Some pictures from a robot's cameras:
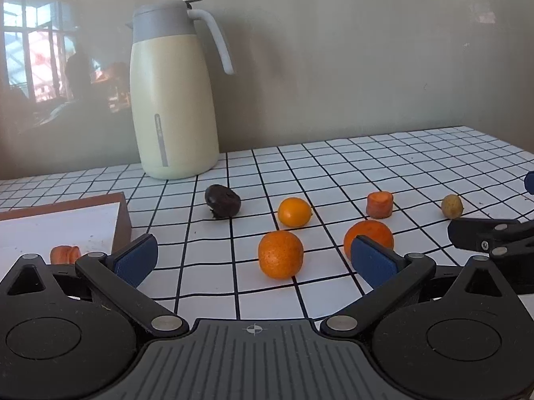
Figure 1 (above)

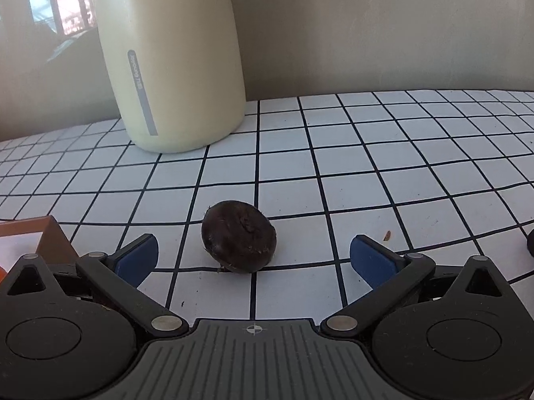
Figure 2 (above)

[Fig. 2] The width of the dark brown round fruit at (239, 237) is 4 centimeters.
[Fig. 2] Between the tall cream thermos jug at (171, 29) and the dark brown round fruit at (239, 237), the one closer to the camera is the dark brown round fruit.
